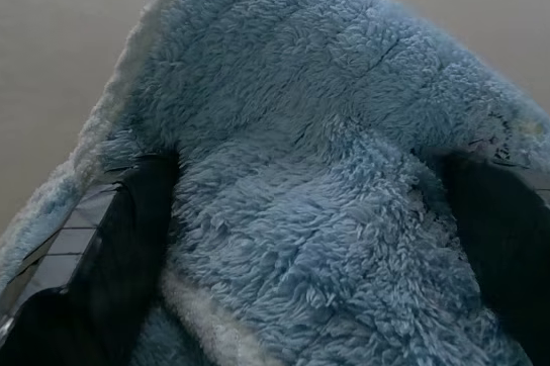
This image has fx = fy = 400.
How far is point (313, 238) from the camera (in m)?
0.07
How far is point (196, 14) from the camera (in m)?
0.09
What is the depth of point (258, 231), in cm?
7.7
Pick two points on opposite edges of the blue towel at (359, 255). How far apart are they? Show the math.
Real span ≈ 10.1 cm
Endpoints: (99, 102), (524, 353)
Apparent span = √((524 - 99)² + (353 - 102)²) = 494 px
